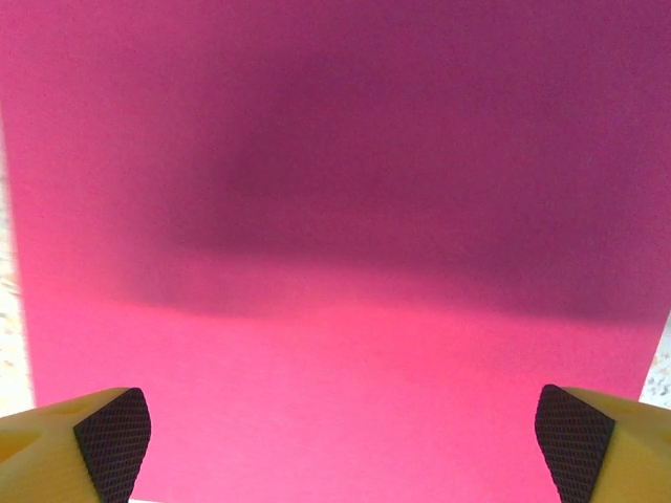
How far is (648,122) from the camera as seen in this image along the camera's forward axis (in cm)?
10.2

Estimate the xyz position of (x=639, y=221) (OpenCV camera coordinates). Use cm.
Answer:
(8.1, -0.9, 10.9)

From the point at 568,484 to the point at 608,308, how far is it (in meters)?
0.056

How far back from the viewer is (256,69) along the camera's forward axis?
0.338 feet

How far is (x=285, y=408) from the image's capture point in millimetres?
130

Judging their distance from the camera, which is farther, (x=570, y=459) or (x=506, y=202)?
(x=506, y=202)

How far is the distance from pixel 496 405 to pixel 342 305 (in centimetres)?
5.8

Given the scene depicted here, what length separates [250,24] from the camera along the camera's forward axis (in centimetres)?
10.0

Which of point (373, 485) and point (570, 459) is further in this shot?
point (373, 485)

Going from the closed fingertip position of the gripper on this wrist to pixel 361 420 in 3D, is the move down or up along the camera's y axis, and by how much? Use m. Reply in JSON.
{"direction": "down", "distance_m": 0.018}

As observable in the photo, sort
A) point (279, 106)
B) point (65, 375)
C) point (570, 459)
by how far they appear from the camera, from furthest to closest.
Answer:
1. point (65, 375)
2. point (279, 106)
3. point (570, 459)

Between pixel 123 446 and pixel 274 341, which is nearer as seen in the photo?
pixel 123 446

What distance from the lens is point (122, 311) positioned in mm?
123

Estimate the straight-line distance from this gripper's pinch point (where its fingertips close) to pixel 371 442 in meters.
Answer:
0.048

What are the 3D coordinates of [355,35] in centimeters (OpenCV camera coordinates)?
(0.5, -5.4, 10.0)

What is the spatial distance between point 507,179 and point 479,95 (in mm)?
23

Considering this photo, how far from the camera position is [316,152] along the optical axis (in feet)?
0.354

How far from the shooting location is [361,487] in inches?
5.39

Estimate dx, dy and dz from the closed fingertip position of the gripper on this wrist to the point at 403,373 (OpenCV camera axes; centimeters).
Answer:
(1.9, 0.1, 3.2)

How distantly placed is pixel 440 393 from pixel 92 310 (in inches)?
4.29

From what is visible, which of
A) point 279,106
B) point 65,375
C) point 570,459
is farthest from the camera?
point 65,375

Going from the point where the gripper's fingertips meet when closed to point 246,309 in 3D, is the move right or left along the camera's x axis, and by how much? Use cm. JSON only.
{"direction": "left", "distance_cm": 2.8}

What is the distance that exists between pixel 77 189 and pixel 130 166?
0.057 feet

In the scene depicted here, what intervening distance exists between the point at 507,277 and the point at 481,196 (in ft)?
0.080

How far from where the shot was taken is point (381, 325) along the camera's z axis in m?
0.121

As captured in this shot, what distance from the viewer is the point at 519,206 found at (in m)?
0.110

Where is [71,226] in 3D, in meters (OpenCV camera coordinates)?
(-0.076, -0.008, 0.116)
